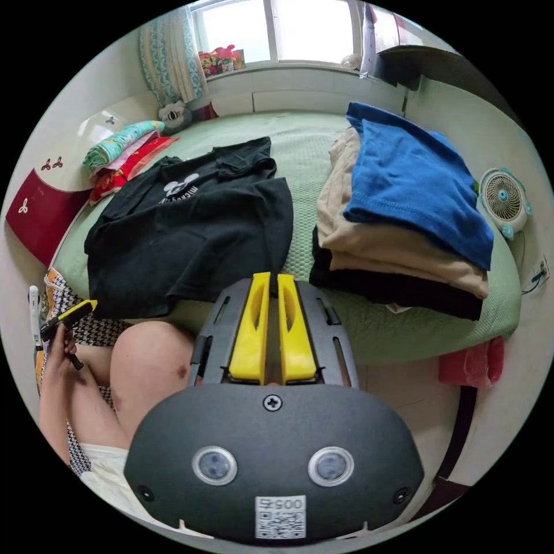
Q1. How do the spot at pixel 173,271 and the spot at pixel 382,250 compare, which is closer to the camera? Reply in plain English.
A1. The spot at pixel 382,250 is closer to the camera.

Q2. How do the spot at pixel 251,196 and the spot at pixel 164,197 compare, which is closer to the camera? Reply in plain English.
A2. The spot at pixel 251,196 is closer to the camera.

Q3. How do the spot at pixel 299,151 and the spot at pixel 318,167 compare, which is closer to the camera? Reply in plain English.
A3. The spot at pixel 318,167 is closer to the camera.

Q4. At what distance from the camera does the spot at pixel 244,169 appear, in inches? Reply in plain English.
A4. 14.1 inches or so.

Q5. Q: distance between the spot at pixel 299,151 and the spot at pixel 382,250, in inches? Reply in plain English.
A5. 18.1 inches

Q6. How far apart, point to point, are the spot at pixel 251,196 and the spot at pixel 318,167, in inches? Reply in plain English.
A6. Looks like 8.6 inches.

